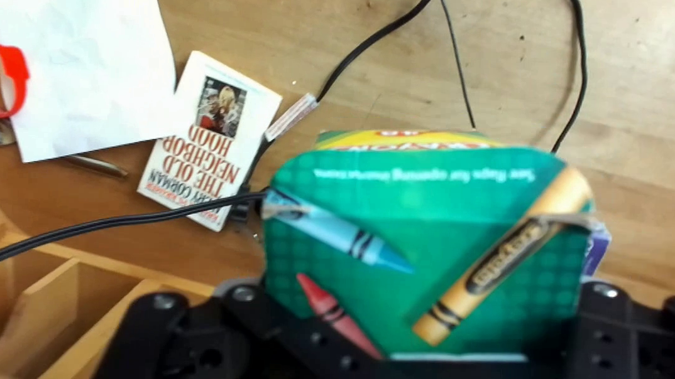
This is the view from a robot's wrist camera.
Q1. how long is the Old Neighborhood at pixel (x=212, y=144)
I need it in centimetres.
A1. I make the Old Neighborhood at pixel (x=212, y=144) about 16.9 centimetres.

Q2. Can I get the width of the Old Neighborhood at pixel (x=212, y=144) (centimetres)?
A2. 9.1 centimetres

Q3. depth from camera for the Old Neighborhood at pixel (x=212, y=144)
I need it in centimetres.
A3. The Old Neighborhood at pixel (x=212, y=144) sits about 51.4 centimetres away.

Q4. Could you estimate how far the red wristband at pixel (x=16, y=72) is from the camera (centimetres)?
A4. 51.3 centimetres or so.

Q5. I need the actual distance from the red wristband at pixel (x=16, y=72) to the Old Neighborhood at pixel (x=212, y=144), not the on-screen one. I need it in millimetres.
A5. Roughly 231 millimetres in a straight line.

